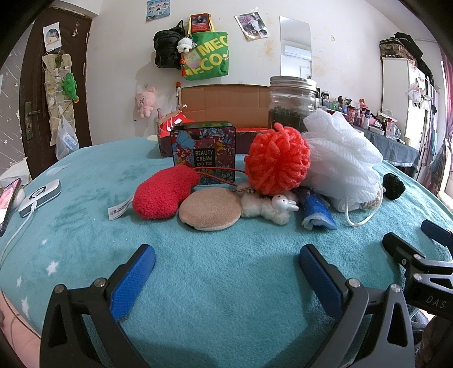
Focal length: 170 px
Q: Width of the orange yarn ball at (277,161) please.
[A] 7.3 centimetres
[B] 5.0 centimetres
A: [B] 5.0 centimetres
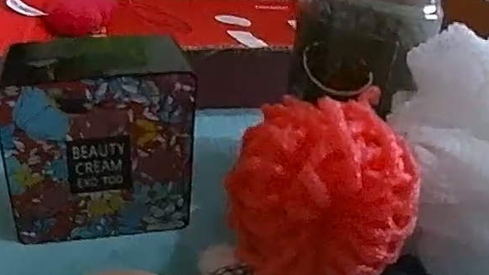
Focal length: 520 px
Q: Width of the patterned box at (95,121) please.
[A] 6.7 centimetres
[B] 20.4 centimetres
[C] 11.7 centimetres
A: [A] 6.7 centimetres
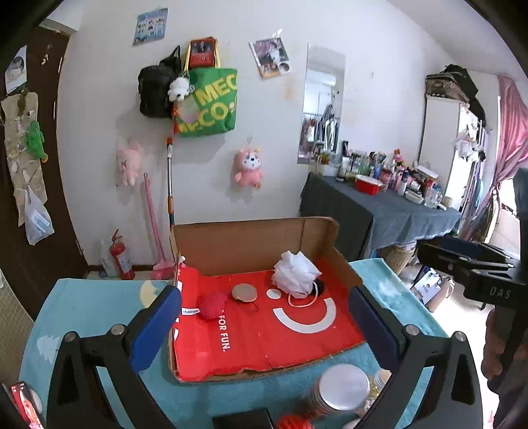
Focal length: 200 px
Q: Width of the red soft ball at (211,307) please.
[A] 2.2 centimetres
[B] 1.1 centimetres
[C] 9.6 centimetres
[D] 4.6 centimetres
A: [D] 4.6 centimetres
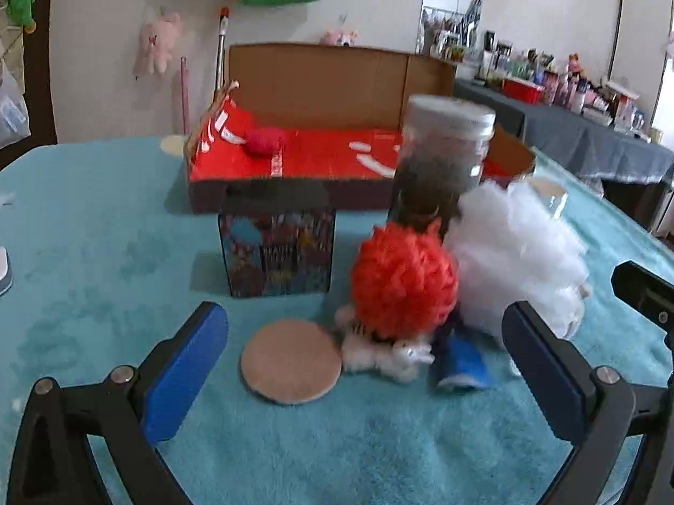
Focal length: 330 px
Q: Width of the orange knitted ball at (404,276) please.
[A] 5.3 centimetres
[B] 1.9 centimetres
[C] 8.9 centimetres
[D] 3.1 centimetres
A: [A] 5.3 centimetres
